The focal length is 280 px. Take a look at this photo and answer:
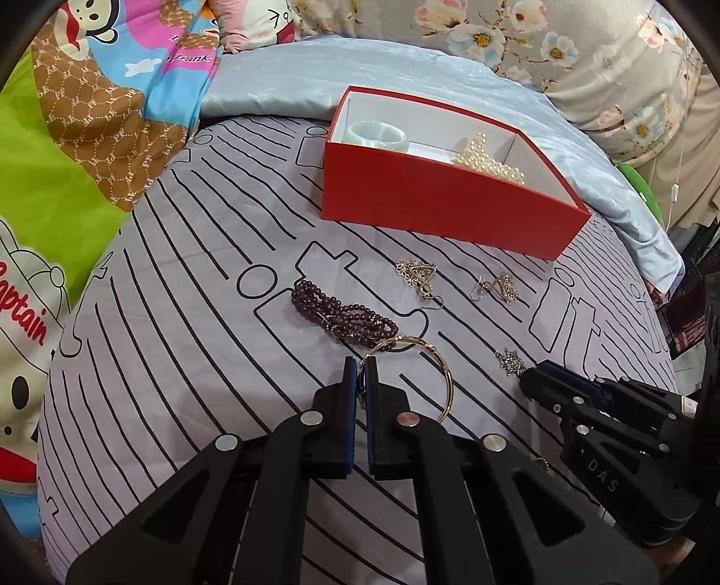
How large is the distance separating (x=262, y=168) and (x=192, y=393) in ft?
0.675

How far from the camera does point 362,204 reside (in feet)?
0.633

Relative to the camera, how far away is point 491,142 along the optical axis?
0.297 m

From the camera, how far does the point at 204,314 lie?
0.146 meters

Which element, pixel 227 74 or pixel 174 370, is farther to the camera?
pixel 227 74

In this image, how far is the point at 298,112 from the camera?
0.294 meters

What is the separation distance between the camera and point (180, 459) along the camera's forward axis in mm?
100

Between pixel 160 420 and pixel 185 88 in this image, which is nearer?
pixel 160 420

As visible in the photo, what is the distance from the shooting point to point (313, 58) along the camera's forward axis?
444 millimetres

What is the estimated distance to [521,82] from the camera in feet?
2.390

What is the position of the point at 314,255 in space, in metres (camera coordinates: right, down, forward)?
(-0.031, -0.025, 0.185)

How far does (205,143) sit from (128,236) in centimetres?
15.7

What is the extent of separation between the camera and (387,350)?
0.509 feet

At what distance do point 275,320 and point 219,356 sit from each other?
0.039 metres

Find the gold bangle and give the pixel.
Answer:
(446,373)

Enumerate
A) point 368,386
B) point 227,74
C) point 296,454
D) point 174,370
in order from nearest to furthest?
point 296,454, point 368,386, point 174,370, point 227,74

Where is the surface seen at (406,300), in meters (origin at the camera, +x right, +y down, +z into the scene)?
(0.029, 0.005, 0.176)

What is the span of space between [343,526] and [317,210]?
0.212m
